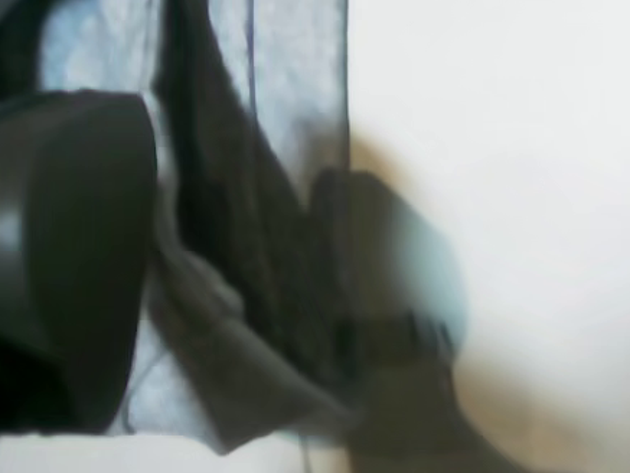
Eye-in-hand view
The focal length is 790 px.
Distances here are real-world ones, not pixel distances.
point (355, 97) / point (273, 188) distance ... 2.6cm
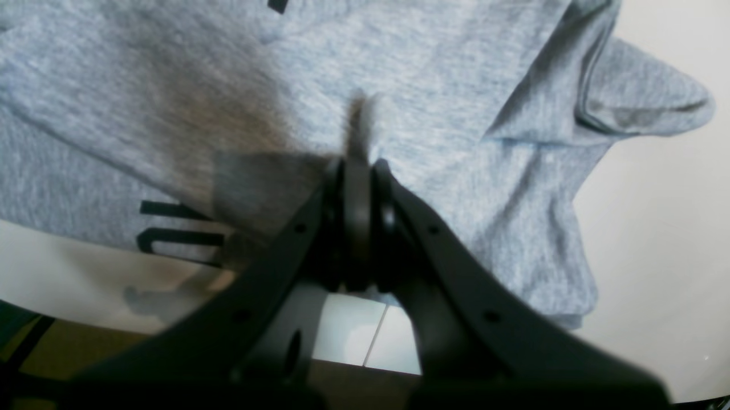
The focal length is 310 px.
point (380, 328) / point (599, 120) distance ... 16.1cm
